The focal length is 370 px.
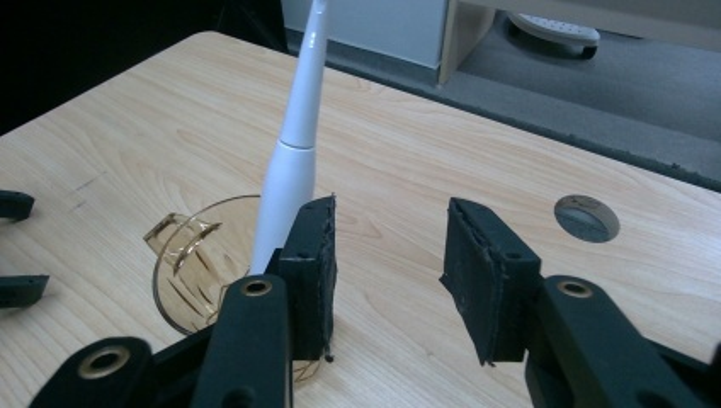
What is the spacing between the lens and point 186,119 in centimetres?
40.4

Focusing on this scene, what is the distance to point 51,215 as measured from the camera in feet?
1.057

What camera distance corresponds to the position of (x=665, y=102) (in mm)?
1353

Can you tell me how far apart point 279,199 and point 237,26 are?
57.15 inches

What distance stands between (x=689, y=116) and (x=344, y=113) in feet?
4.918

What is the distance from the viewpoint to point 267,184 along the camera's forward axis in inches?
6.41

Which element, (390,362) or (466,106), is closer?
(390,362)

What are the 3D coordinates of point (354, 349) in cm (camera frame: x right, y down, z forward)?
(-0.3, 9.5, 24.1)

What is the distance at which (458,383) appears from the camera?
225mm

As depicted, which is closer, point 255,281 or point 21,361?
point 255,281

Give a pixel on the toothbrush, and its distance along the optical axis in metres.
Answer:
[293,160], 0.155 metres

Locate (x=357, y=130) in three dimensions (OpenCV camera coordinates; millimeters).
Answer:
(-2, -76, 383)

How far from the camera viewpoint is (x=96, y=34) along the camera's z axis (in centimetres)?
112.3

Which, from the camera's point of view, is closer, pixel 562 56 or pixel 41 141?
pixel 41 141

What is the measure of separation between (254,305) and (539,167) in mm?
338

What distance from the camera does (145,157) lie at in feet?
1.204

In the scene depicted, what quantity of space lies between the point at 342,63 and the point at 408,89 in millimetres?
314

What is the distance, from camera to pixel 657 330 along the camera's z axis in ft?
0.791
